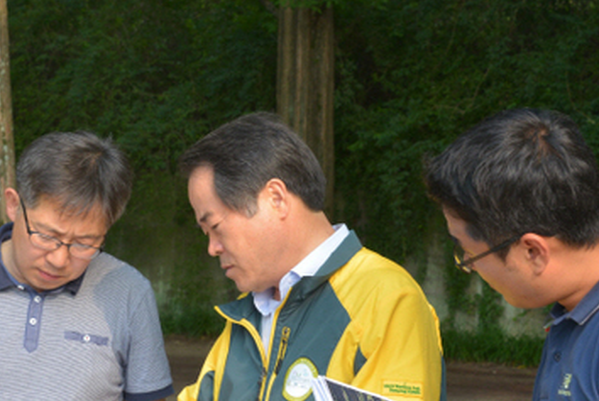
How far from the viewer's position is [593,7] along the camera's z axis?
10.9 m

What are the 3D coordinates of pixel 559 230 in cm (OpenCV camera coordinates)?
(48, 6, 179)

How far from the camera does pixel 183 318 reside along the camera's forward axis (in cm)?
1278

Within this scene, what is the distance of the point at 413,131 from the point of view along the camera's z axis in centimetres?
1137

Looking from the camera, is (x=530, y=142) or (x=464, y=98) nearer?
(x=530, y=142)

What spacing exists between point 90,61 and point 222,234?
11871 millimetres

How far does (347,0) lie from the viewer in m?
10.6

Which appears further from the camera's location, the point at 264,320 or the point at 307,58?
the point at 307,58

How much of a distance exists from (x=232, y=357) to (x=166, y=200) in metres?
11.0

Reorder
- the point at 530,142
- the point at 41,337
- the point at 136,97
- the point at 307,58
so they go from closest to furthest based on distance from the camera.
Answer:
the point at 530,142
the point at 41,337
the point at 307,58
the point at 136,97

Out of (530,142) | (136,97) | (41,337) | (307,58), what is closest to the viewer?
(530,142)

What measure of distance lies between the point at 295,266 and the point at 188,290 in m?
10.8

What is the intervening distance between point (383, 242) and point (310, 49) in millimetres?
2591

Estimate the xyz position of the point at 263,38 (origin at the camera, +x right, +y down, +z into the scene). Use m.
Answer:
(-0.49, -2.15, 12.69)

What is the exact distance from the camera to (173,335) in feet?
41.8

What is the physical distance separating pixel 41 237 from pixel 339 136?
31.3ft

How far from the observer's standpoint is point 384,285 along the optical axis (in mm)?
2171

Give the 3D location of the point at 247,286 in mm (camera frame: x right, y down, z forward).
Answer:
(-127, 211, 2294)

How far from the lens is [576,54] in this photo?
10.9 meters

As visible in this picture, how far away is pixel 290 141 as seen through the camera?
2.34 m

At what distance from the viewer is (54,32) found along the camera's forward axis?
14.4m

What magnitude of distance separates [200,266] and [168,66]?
2.99 meters

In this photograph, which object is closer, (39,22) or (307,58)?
(307,58)
